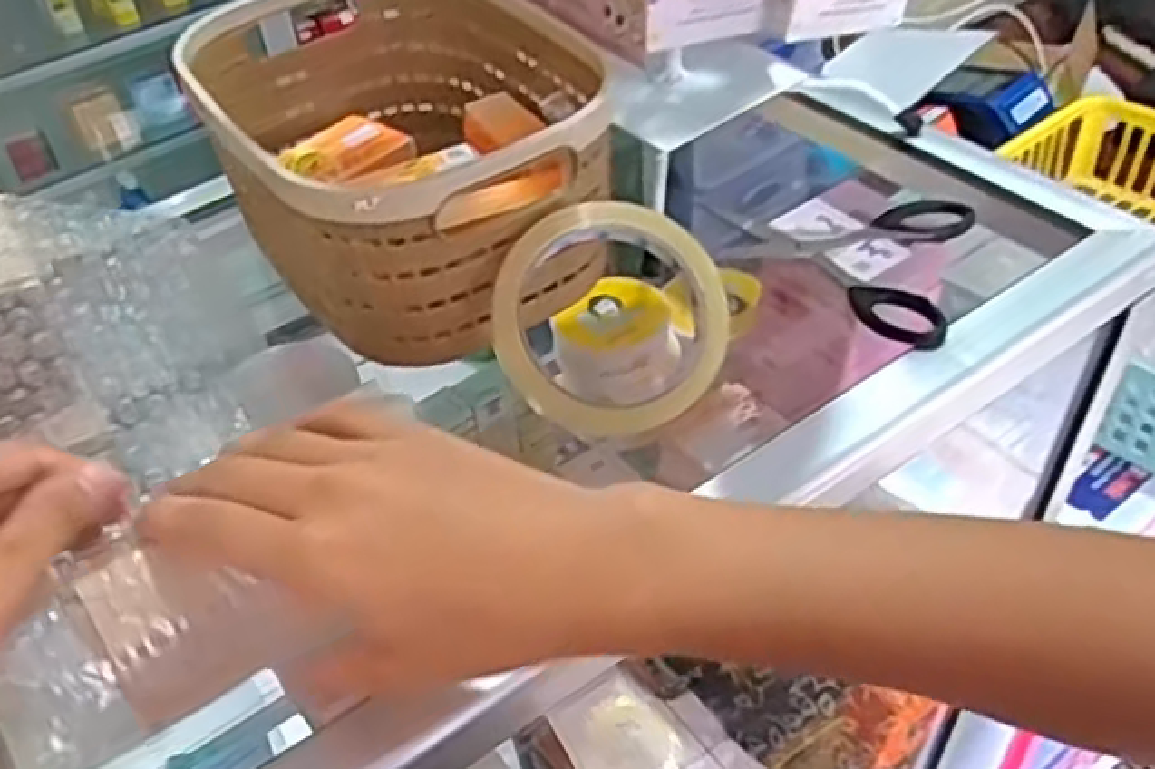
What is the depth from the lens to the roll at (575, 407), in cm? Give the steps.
Opposite edges: (490, 320), (730, 320)
Real span parallel to the image plane ≈ 10.2 cm
Span in pixels = 730 - 490 = 240 px
Focal length ≈ 1030 px
Distance = focal length * real span / span in pixels = 1030 * 10.2 / 240 = 43.8 cm
